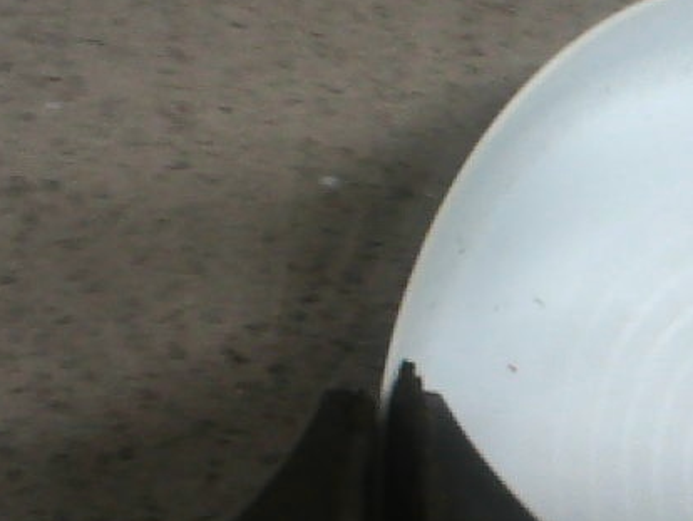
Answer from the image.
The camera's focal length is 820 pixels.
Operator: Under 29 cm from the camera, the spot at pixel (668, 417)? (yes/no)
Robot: Yes
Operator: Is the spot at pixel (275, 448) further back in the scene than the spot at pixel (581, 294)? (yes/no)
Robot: Yes
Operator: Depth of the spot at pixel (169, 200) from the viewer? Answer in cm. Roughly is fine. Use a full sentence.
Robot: The spot at pixel (169, 200) is at a depth of 21 cm.
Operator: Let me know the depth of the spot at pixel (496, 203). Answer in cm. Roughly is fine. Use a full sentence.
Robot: The distance from the camera to the spot at pixel (496, 203) comes out to 16 cm.
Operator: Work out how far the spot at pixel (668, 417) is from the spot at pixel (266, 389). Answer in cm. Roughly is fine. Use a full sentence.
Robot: In the real scene, the spot at pixel (668, 417) and the spot at pixel (266, 389) are separated by 9 cm, point to point.
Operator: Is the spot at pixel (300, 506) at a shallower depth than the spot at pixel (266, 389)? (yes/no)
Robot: Yes
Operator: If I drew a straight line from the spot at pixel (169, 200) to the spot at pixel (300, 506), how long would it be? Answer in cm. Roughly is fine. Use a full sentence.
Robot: Measured point to point, the spot at pixel (169, 200) and the spot at pixel (300, 506) are 14 cm apart.
